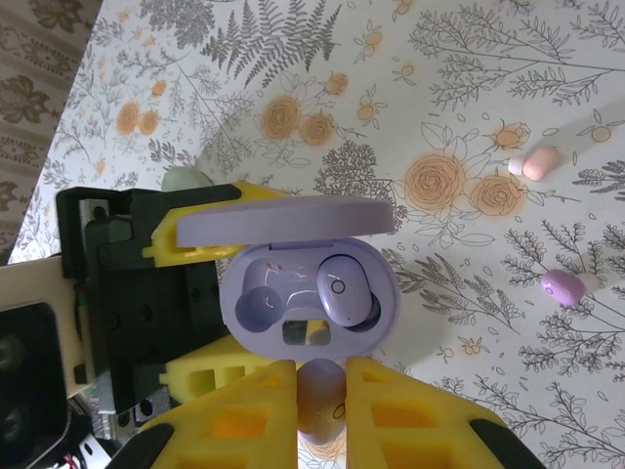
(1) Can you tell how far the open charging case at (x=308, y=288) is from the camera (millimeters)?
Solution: Its depth is about 121 millimeters.
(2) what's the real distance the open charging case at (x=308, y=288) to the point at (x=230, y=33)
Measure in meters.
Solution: Straight line: 0.345 meters.
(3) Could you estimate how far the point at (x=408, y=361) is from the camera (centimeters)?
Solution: Approximately 25.5 centimeters.
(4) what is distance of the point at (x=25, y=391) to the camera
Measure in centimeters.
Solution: Somewhere near 11.1 centimeters.
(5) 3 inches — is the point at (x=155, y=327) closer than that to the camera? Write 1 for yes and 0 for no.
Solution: 0
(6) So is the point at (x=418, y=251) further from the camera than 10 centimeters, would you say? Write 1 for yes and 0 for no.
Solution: 1
